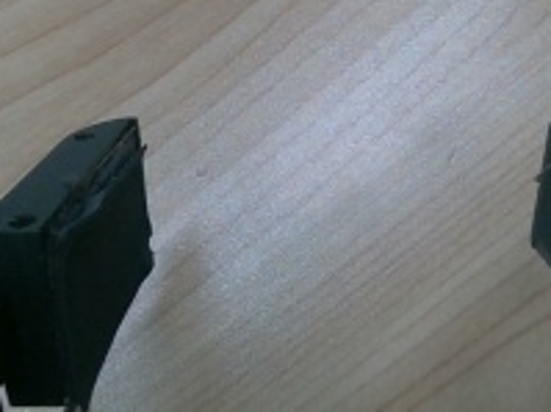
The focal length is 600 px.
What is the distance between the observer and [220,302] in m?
0.128

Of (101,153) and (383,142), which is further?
(383,142)

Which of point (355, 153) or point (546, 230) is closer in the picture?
point (546, 230)

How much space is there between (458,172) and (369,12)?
0.046 metres

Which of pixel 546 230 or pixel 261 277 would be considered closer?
pixel 546 230

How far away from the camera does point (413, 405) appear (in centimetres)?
12.2

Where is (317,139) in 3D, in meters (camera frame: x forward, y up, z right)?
(0.138, 0.015, 0.010)

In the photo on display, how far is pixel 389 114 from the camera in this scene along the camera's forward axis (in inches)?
5.48

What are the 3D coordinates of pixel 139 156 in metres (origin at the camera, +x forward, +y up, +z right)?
(0.099, 0.008, -0.022)

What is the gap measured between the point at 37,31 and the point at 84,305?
9.2 cm

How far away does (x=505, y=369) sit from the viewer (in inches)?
4.85

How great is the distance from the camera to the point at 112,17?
14.8 cm

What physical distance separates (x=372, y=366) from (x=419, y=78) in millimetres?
67

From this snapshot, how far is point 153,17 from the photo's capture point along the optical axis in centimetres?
14.8

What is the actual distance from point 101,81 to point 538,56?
106 millimetres

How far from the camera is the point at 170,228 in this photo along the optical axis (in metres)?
0.133

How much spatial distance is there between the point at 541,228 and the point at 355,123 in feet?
0.155

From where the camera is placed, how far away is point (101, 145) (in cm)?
9.2

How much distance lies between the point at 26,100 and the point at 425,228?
0.096 metres

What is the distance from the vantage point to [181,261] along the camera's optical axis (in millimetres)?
131

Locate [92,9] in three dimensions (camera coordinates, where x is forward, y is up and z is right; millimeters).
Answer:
(148, 49, -45)
